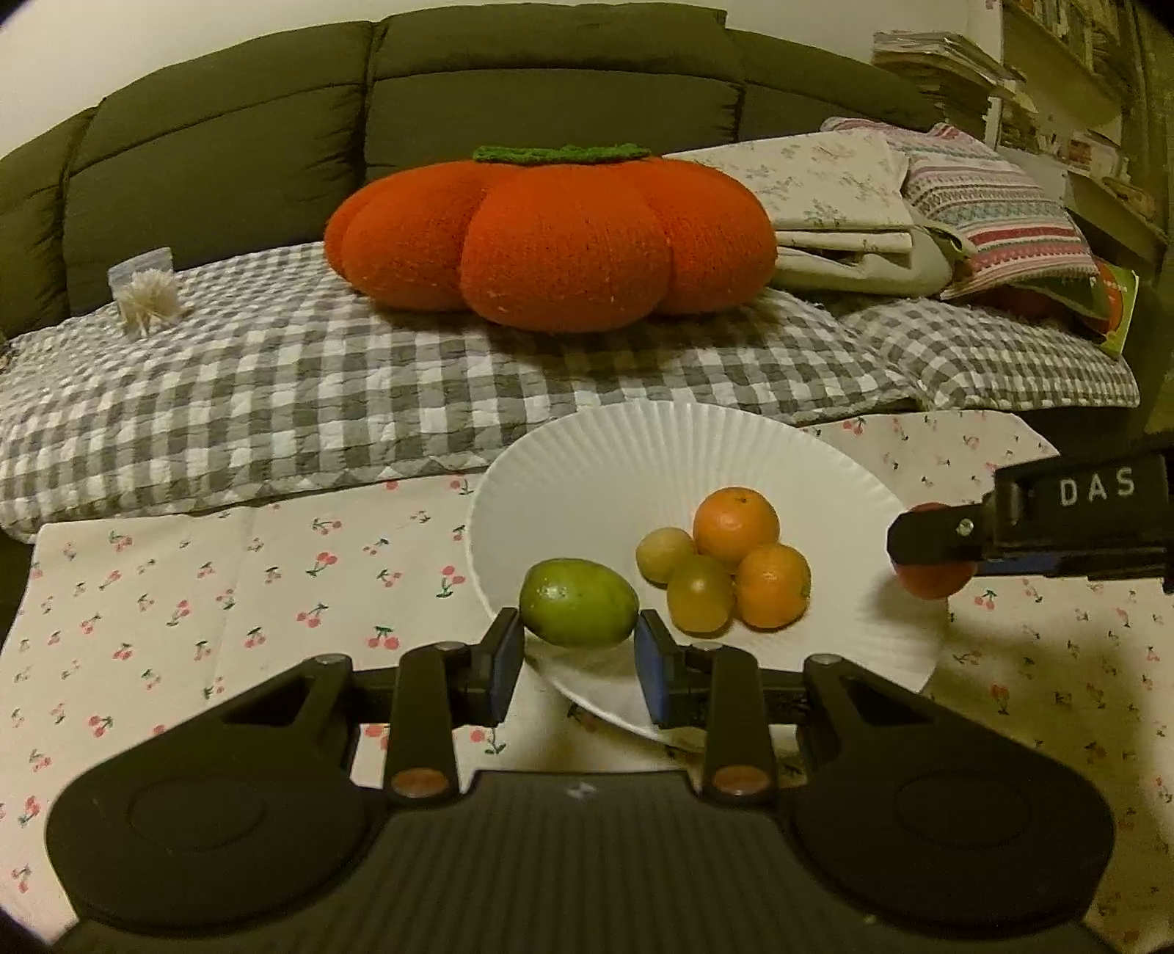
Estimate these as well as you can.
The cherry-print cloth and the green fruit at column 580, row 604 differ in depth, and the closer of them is the green fruit.
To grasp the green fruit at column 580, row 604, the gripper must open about 3 centimetres.
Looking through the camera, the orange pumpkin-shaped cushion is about 28 centimetres away.
